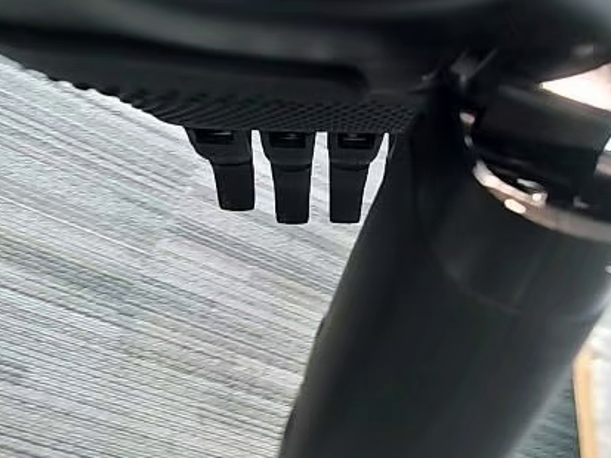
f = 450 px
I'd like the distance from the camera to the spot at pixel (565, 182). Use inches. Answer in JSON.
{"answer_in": 2.4}
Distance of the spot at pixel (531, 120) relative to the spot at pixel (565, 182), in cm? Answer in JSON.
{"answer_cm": 1.0}
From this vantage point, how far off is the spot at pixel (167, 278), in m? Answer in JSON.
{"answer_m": 0.619}
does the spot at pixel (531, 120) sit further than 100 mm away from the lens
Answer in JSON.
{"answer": false}
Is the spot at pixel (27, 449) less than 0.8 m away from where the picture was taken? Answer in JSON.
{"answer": true}
